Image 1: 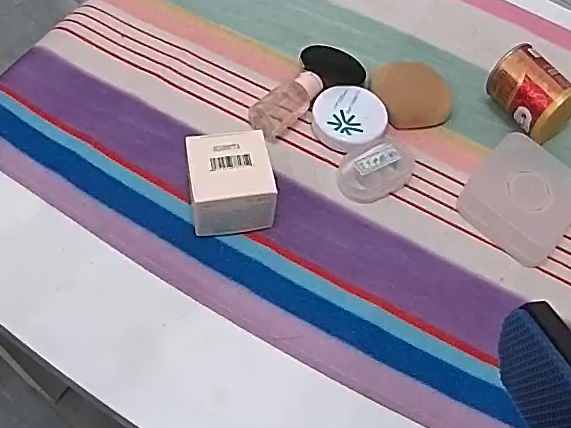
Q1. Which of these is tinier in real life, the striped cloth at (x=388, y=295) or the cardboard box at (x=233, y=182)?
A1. cardboard box

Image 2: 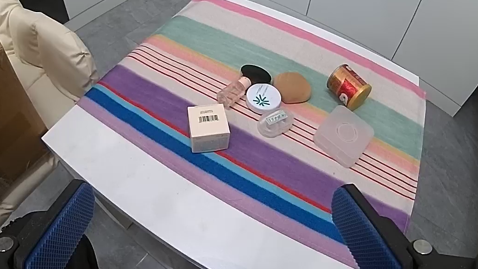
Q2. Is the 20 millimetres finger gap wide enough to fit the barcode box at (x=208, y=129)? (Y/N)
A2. N.

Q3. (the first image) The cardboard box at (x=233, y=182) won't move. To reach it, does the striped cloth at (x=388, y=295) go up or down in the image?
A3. up

